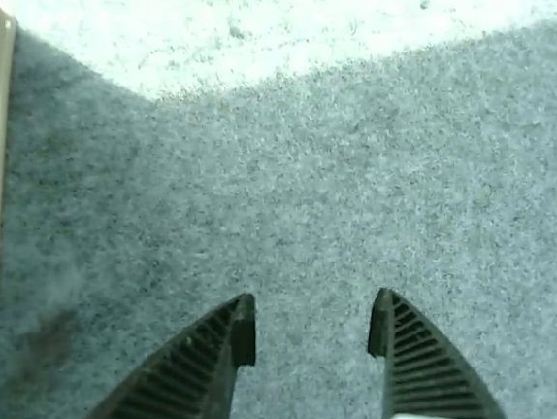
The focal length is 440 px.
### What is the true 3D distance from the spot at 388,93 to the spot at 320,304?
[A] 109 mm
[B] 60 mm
[A]

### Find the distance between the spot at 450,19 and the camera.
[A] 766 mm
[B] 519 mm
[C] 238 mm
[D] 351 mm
[C]

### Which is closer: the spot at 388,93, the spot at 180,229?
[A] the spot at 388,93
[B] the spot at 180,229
[B]

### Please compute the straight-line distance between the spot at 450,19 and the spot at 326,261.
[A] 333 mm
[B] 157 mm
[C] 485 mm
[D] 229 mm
[B]

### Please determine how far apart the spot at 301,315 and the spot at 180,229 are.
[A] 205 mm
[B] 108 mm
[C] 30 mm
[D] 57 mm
[D]

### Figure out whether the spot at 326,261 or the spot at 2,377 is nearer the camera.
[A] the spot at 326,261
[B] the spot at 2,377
[B]

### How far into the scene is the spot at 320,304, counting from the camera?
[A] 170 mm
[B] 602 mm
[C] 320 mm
[A]

